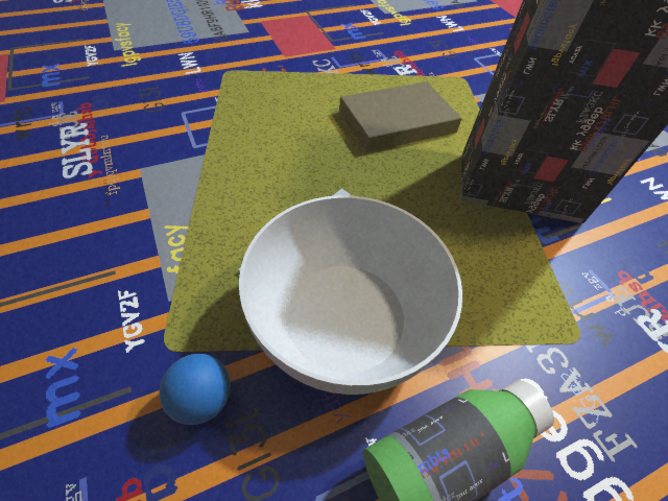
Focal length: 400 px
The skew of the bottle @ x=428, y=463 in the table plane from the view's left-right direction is 27°.
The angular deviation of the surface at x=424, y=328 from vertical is 37°.
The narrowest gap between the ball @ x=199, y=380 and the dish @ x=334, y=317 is 25 mm.
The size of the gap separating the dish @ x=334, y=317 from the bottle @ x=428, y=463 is 21 mm.
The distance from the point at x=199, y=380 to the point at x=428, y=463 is 127 mm.
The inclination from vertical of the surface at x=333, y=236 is 30°.
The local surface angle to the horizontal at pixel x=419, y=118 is 0°.
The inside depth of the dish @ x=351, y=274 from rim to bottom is 53 mm.
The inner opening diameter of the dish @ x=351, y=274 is 133 mm.
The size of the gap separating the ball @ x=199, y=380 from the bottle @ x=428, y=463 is 84 mm.
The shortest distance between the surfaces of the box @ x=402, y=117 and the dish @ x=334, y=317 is 122 mm.
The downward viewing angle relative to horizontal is 53°.
